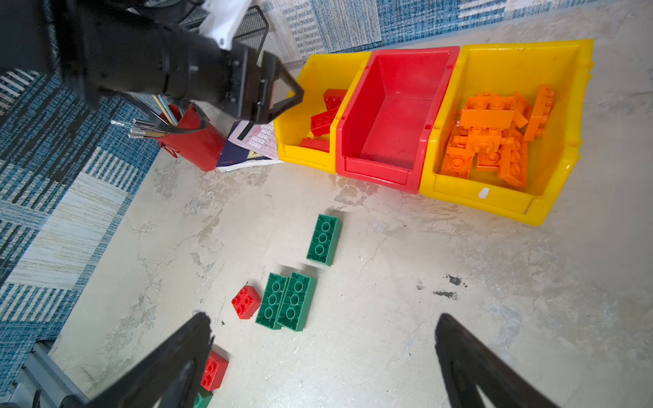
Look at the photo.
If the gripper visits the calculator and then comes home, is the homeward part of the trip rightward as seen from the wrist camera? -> Yes
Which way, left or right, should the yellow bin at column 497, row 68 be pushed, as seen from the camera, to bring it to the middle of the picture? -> Left
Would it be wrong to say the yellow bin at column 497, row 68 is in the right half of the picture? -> No
